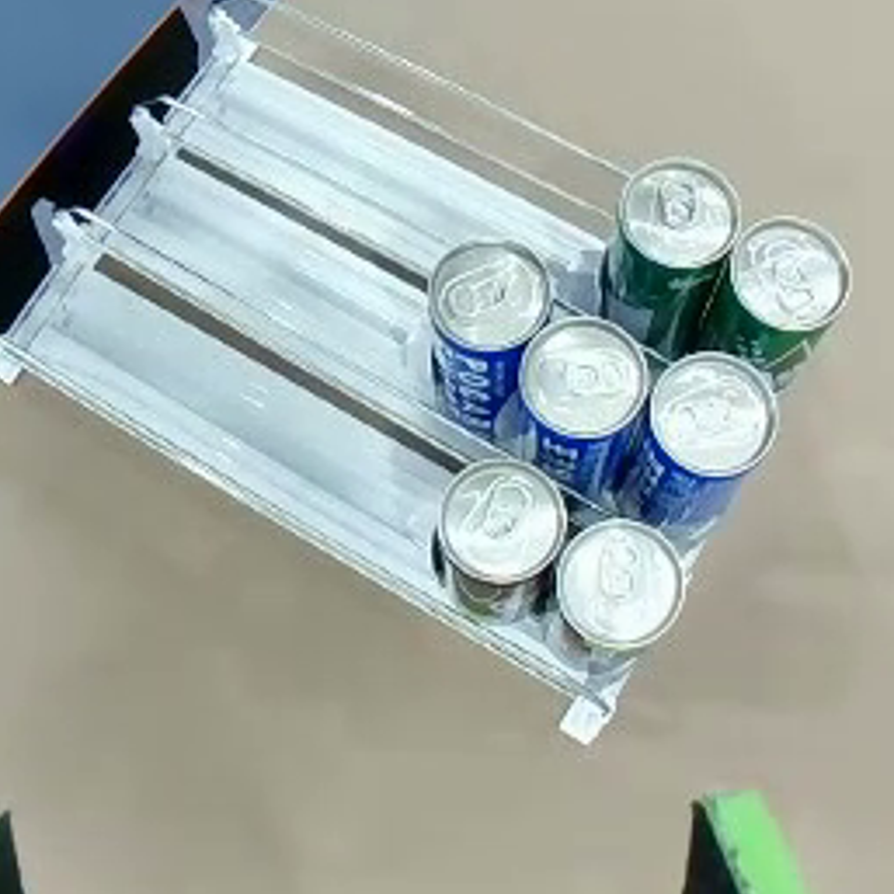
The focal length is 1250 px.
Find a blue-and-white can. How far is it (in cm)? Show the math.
Location: (711, 419)
Endpoints: (650, 418), (749, 468)
Apparent size = √((749 - 650)² + (468 - 418)²) = 111 px
Real size ≈ 4.5 cm
Depth = focal length · real size / apparent size = 1250 · 4.5 / 111 = 50.7 cm
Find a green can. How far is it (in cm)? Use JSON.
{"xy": [787, 280], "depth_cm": 49.7}
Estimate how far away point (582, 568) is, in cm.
48.8
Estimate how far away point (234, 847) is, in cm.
59.3
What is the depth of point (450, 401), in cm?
58.7
